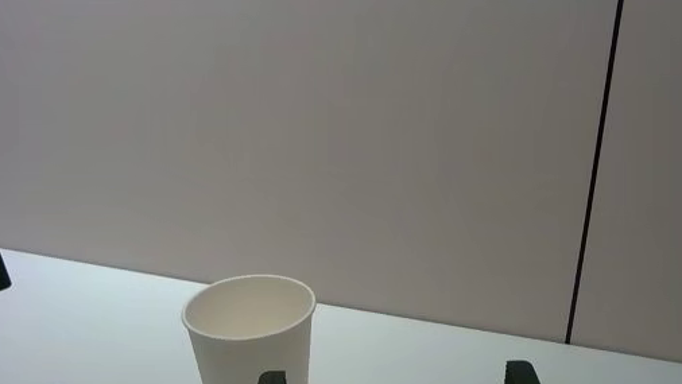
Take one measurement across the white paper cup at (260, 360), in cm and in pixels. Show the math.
Physical size ≈ 7.6 cm
Edge pixels: (194, 355), (307, 365)
Apparent size = √((307 - 194)² + (365 - 355)²) = 113 px
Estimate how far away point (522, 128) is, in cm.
46.8
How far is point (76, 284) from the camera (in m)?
0.61
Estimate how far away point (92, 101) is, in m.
0.58
